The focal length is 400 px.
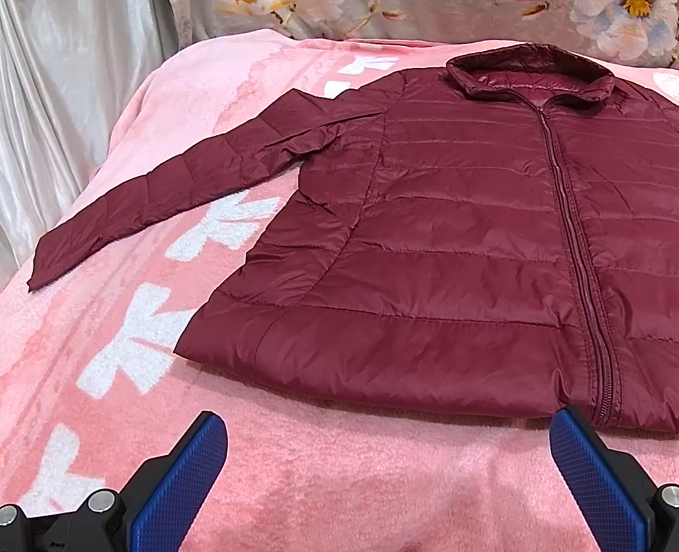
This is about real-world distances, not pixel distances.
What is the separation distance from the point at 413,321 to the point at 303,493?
0.375ft

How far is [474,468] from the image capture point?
0.583 ft

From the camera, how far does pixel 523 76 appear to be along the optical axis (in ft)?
1.634

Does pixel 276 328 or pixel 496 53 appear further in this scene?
pixel 496 53

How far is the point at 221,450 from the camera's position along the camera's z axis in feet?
0.350

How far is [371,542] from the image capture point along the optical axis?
0.162 m

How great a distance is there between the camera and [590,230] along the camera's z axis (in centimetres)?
26.3

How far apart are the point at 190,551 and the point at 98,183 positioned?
1.856 feet

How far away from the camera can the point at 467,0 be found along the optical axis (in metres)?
0.560

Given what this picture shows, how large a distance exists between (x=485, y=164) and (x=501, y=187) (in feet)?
0.144

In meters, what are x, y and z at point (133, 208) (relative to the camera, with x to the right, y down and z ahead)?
(-0.256, -0.086, 0.442)

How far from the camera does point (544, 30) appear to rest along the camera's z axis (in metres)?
0.561

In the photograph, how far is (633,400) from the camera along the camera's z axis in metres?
0.150

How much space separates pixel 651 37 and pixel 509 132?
18.70 inches

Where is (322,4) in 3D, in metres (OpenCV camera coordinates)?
(-0.052, -0.529, 0.650)

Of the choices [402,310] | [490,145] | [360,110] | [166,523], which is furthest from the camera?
[360,110]

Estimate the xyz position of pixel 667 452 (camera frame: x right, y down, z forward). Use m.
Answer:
(0.178, 0.096, 0.149)

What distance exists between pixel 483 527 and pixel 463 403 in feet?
0.210

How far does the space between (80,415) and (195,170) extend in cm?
32.3

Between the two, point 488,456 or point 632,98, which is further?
point 632,98

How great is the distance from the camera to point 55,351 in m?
0.307

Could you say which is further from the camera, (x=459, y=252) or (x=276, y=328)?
(x=459, y=252)

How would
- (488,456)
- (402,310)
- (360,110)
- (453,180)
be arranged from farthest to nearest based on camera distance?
(360,110) > (453,180) > (402,310) > (488,456)
